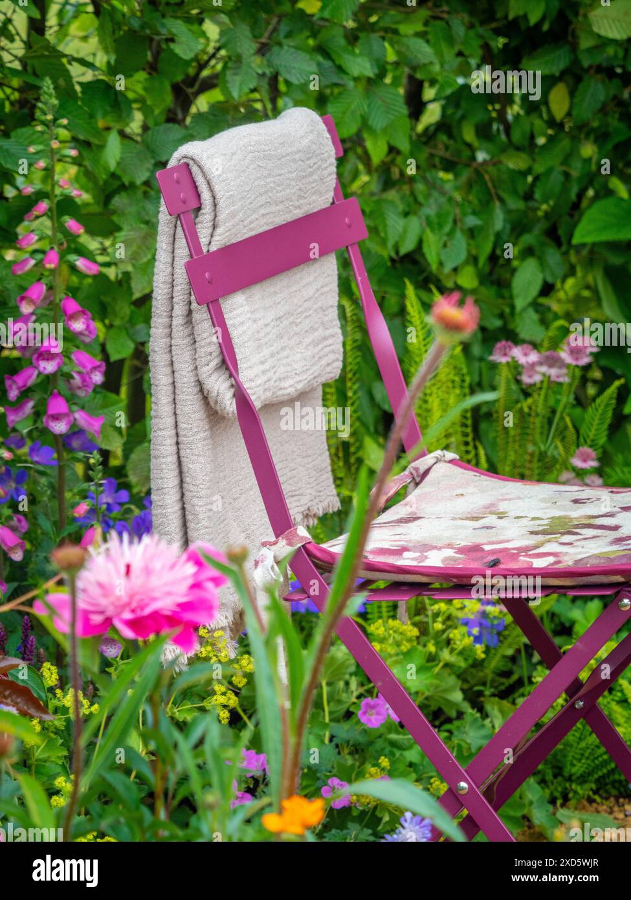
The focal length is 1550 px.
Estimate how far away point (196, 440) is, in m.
1.823
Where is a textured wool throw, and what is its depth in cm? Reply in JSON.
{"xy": [262, 343], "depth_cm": 189.3}
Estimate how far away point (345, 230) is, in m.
2.126
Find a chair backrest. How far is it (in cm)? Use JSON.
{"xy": [264, 267], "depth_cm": 189.7}
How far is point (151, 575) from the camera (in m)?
0.993
